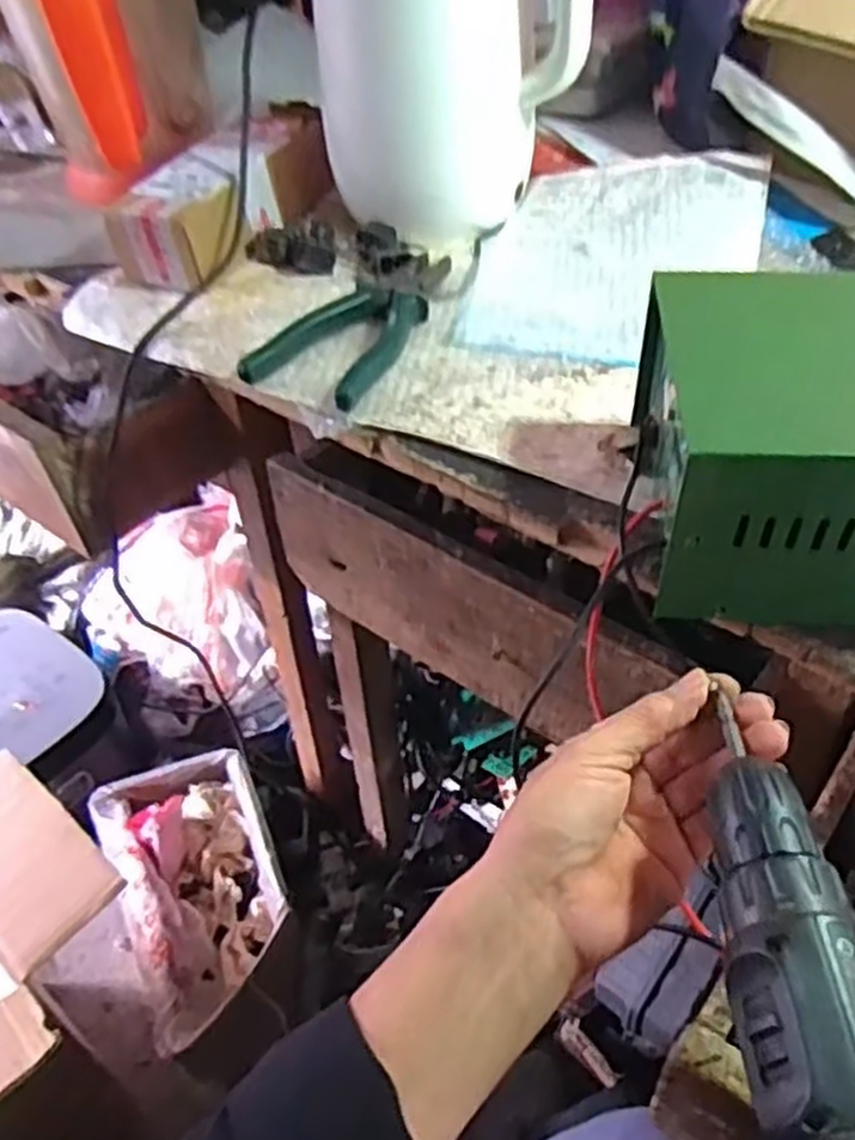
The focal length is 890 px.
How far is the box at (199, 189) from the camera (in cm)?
72.8
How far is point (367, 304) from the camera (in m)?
0.628
